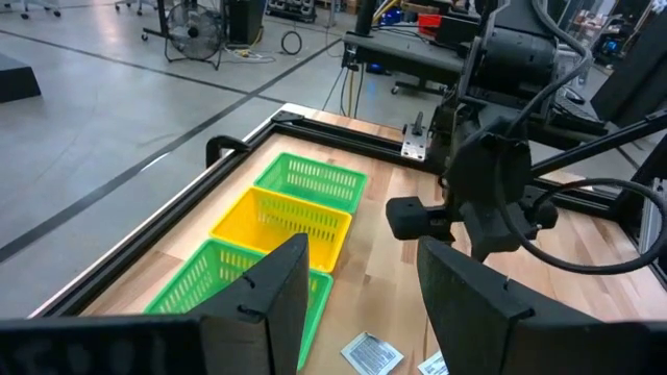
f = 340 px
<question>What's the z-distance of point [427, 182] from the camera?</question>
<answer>26.4 inches</answer>
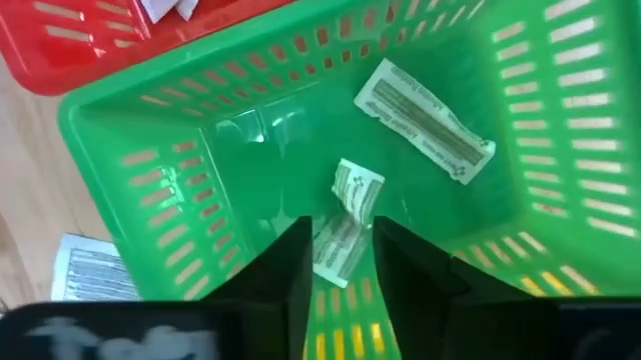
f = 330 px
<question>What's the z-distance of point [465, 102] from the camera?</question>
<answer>5.3 inches</answer>
